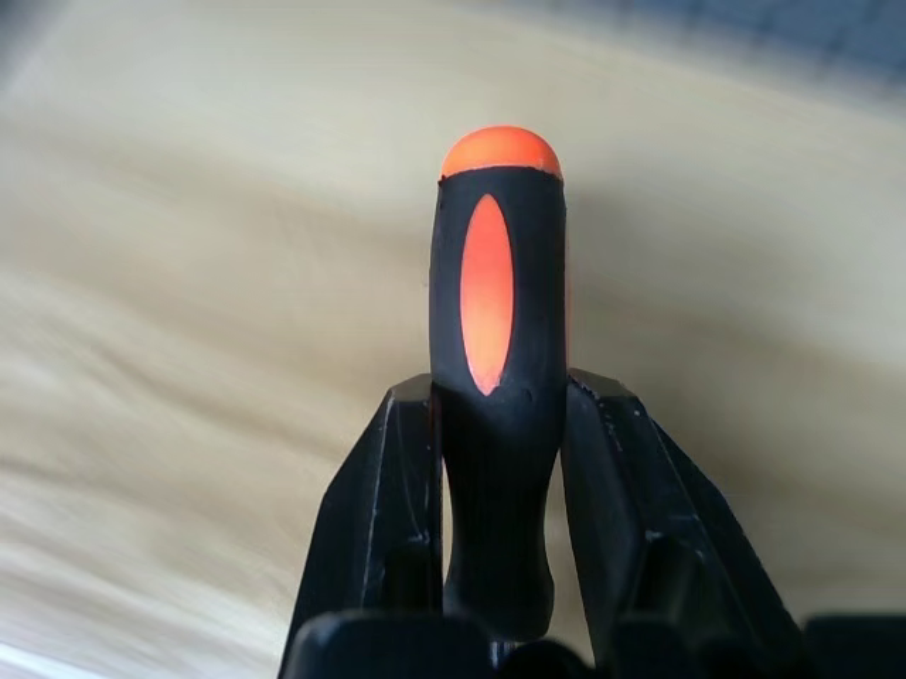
1. Actual length of the screwdriver at (496, 354), please. In mm, please. Tell me briefly.
Maybe 89 millimetres.
2. Width of the screwdriver at (496, 354) please. In mm, please. Tell me briefly.
About 22 millimetres.
3. Where along the depth axis is the screwdriver at (496, 354), counting from the camera? In mm, please. Tell me briefly.
Maybe 91 millimetres.
